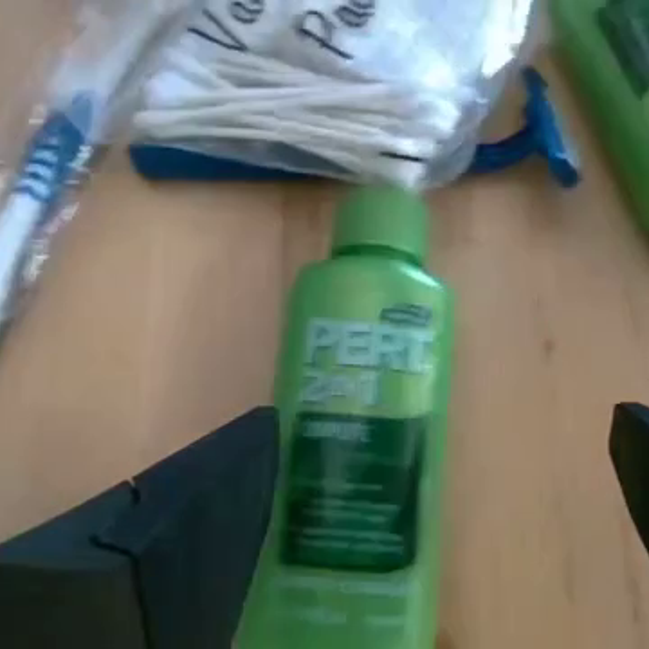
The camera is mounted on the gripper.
how far is the swab bag at pixel (336,73) away from the gripper tips
[a] 0.06 m [b] 0.14 m [c] 0.09 m
c
How far do the fingertips need to slide left or right to match up with the green bottle at pixel (365,444) in meters? No need to be exact.
0.02 m to the left
